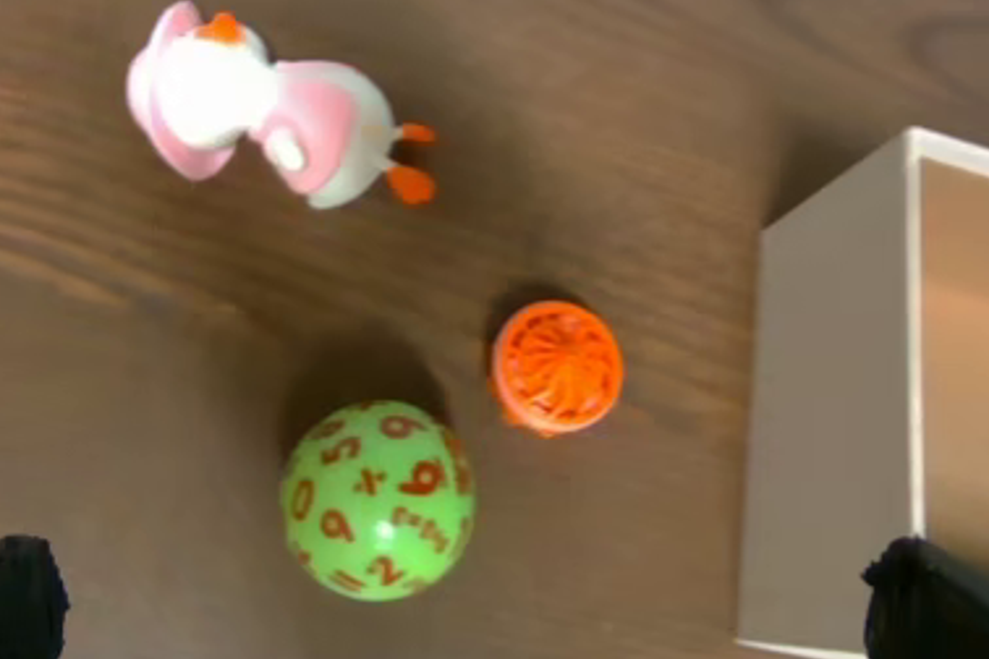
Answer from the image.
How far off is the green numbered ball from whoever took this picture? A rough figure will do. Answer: approximately 264 millimetres
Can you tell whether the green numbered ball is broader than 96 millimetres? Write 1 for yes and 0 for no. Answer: 0
